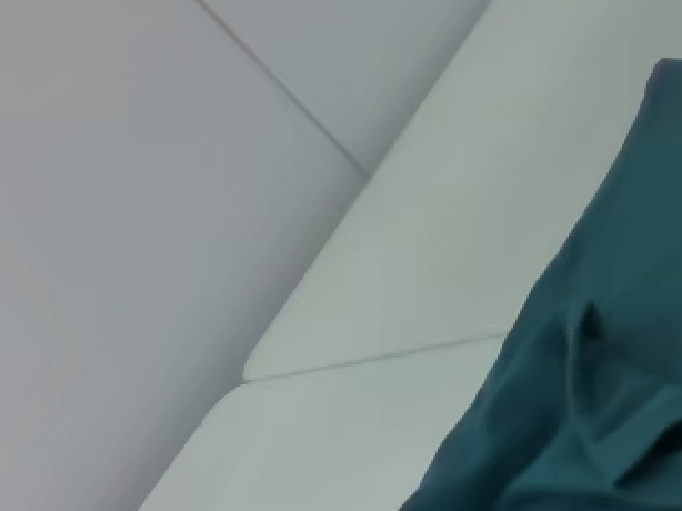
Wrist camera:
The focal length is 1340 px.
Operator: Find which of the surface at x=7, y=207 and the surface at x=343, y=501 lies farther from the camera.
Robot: The surface at x=7, y=207.
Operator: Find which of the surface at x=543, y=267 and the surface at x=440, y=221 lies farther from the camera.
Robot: The surface at x=440, y=221.
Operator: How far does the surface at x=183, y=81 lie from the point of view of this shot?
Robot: 101.0 centimeters.
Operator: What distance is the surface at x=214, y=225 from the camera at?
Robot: 101.6 centimeters.
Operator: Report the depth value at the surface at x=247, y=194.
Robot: 103.2 centimeters.
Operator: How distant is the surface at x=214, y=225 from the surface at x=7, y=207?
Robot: 15.4 centimeters.
